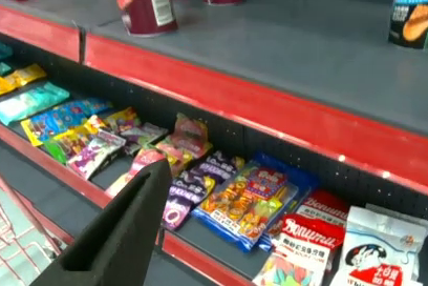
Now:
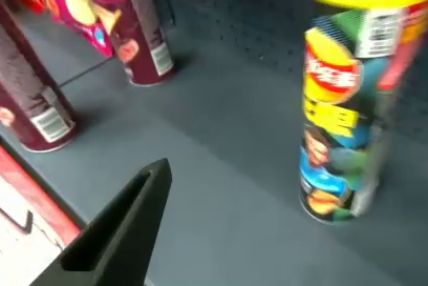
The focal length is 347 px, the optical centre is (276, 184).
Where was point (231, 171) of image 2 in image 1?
[321, 38]
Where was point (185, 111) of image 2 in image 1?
[262, 16]
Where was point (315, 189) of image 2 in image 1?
[413, 7]
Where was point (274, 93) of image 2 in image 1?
[330, 7]
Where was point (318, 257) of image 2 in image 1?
[420, 66]
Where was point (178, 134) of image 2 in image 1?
[264, 25]
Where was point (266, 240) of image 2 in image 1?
[373, 62]
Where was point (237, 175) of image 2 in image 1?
[327, 39]
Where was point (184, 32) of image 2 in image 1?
out of view
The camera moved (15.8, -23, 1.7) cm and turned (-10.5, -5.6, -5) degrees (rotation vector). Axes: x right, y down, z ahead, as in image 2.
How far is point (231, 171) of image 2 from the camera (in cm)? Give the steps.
Match in image 1: (321, 38)
Lens distortion: small
Corrected for the turn = (321, 38) rotated by (10.5, 5.6, 5) degrees = (380, -41)
Disparity in y = -41 - 171 = -212 px
Pixels from centre = -41 - 184 = -225 px
Depth = (focal length · move down - pixels from centre · move ahead) / disparity = (347 · (-23) - (-225) · 1.7) / (-212) = (-7981 - (-382.5)) / (-212) = -7598.5 / (-212) = 35.8 cm
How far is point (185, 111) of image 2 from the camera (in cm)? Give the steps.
Match in image 1: (262, 16)
Lens distortion: small
Corrected for the turn = (262, 16) rotated by (10.5, 5.6, 5) degrees = (316, -71)
Disparity in y = -71 - 111 = -182 px
Pixels from centre = -71 - 184 = -255 px
Depth = (focal length · move down - pixels from centre · move ahead) / disparity = (347 · (-23) - (-255) · 1.7) / (-182) = (-7981 - (-433.5)) / (-182) = -7547.5 / (-182) = 41.5 cm
